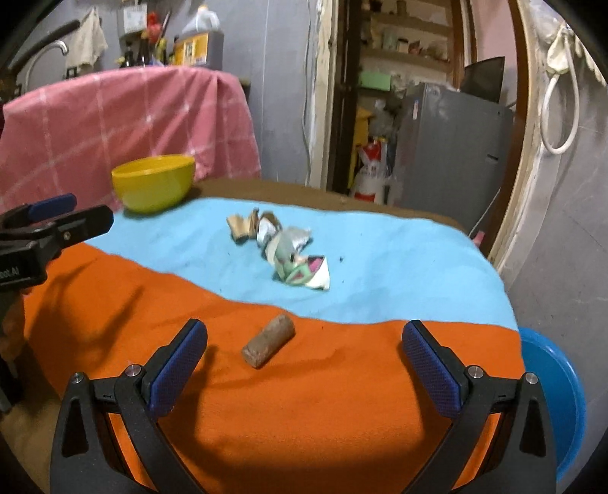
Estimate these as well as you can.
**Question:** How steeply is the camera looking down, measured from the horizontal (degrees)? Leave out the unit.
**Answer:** 34

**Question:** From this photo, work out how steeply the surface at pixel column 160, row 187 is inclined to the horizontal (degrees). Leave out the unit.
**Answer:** 74

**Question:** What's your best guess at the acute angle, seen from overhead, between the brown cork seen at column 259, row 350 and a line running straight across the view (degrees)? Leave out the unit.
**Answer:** 56

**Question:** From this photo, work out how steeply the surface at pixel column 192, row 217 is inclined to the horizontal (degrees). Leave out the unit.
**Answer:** 0

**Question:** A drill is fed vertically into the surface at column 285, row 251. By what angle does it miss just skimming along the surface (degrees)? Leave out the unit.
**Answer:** 22

